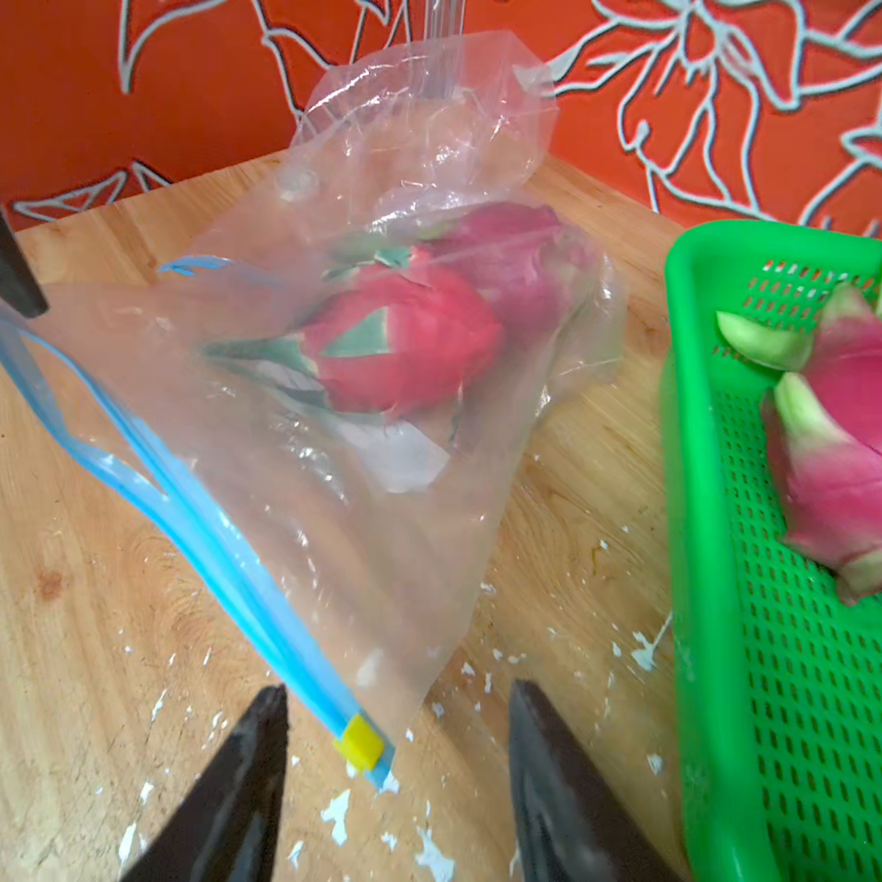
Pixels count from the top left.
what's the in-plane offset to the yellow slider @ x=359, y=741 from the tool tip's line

1.4 cm left, 7.0 cm down.

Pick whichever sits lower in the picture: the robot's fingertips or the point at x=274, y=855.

The point at x=274, y=855.

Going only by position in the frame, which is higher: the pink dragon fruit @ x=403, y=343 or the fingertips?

The pink dragon fruit @ x=403, y=343.

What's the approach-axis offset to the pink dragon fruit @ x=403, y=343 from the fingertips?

20.3 cm.

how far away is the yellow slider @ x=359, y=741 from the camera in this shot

16.2 cm.

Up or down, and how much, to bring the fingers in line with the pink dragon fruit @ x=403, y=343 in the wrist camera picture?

0.6 cm up.

